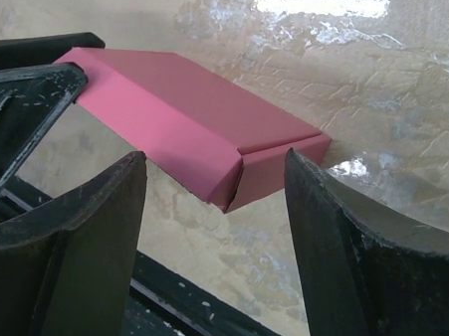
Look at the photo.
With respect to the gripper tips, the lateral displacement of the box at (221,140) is 0.3 centimetres to the right.
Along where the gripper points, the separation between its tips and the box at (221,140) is 0.9 centimetres.
